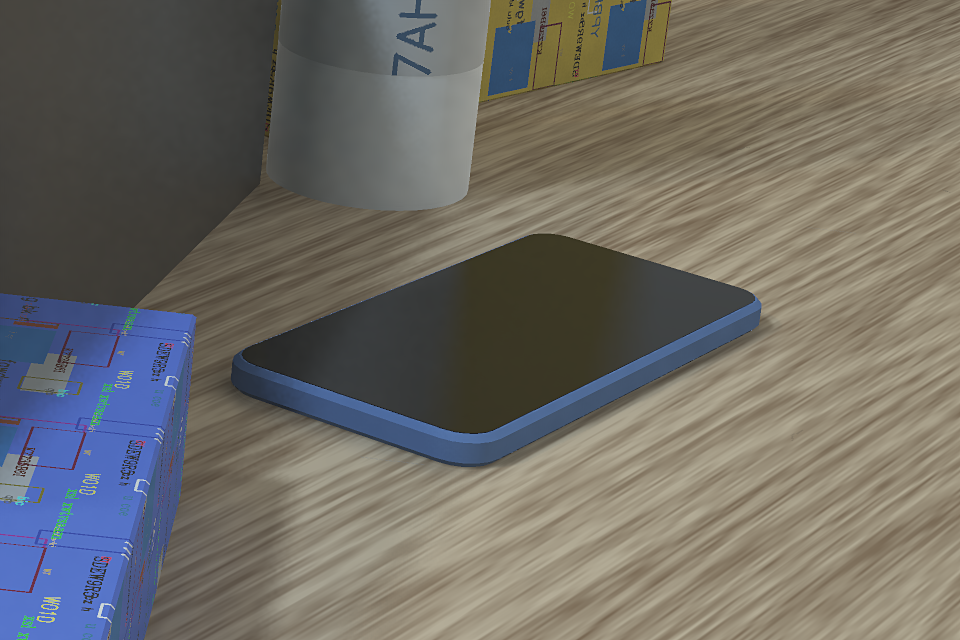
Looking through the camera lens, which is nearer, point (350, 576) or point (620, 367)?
point (350, 576)

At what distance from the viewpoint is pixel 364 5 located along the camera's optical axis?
0.852m

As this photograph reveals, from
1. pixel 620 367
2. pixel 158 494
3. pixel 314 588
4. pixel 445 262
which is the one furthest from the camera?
pixel 445 262

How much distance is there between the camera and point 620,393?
0.746 metres

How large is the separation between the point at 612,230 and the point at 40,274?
0.774 feet

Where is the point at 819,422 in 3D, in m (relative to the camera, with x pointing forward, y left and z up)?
(0.750, -0.084, -0.025)

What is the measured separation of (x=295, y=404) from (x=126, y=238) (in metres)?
0.072

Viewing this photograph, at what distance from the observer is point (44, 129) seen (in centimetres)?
67.2

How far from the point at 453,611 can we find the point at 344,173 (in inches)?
10.56

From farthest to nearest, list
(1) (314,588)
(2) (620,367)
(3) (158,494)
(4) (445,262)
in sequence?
(4) (445,262) > (2) (620,367) > (1) (314,588) > (3) (158,494)

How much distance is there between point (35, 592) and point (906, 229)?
45.9 centimetres

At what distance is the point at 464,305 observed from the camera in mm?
777

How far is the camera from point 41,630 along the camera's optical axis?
496mm

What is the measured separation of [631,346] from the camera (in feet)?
2.500

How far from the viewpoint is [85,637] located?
495mm

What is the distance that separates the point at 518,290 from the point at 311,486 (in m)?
0.135

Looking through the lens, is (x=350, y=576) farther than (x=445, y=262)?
No

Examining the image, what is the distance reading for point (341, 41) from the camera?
0.857 metres

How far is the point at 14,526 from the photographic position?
1.748ft

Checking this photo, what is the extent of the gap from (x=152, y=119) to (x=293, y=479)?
0.404 feet

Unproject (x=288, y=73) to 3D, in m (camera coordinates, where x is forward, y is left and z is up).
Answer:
(0.873, 0.055, 0.071)

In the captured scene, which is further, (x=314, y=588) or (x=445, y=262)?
(x=445, y=262)

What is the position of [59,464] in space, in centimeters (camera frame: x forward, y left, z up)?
(56.1, 7.7, -2.7)
